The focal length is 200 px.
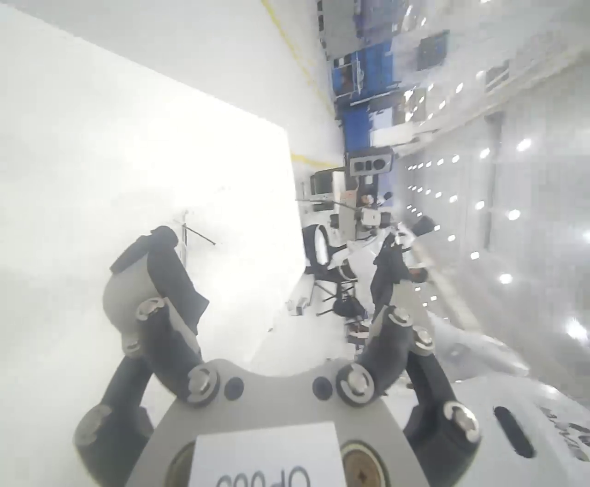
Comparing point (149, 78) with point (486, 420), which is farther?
point (486, 420)

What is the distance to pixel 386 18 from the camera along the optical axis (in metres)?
3.806

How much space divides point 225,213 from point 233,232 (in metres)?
0.049

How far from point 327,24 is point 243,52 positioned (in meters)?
3.623

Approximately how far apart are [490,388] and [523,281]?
6.093 m

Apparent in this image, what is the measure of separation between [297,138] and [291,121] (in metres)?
0.238

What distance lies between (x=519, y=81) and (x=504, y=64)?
19.21 inches

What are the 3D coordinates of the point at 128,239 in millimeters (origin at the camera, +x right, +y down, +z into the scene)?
(-201, -3, 267)

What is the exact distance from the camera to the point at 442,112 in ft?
17.369

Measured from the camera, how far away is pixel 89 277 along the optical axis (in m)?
0.229

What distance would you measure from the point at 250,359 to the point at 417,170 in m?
7.330

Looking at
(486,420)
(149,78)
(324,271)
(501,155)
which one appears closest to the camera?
(149,78)

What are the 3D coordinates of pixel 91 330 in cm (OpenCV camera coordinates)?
(-21.3, 9.8, 22.7)

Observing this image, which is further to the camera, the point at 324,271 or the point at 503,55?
the point at 503,55

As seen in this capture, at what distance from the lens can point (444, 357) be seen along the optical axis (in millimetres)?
515

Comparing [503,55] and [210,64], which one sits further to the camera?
[503,55]

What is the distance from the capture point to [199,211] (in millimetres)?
381

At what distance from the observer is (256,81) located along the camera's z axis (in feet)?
6.588

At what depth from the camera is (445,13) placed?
3.764 metres

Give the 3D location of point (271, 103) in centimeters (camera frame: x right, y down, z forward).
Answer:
(-13.5, -155.4, 230.6)

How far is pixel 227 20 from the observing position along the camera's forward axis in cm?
163.3

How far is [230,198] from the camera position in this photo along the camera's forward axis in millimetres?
470

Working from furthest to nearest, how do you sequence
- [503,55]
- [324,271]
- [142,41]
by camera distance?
[503,55]
[324,271]
[142,41]
